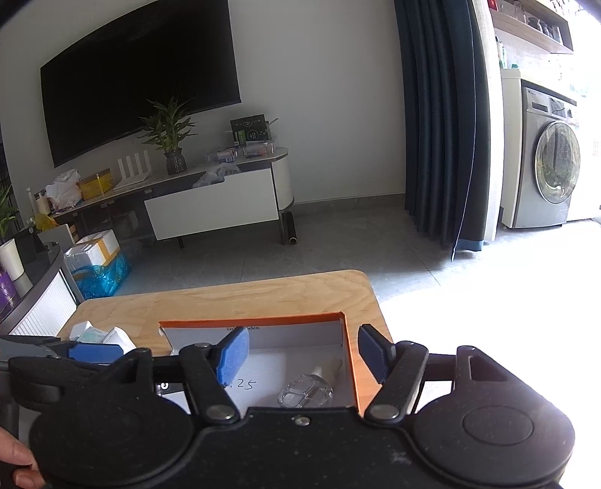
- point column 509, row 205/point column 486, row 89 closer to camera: point column 486, row 89
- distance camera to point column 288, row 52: 1177 millimetres
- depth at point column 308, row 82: 1271 millimetres
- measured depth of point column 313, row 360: 300 millimetres
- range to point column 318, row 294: 412 millimetres
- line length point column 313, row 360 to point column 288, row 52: 1509 millimetres
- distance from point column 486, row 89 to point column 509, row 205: 729 millimetres
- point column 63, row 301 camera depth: 628 millimetres
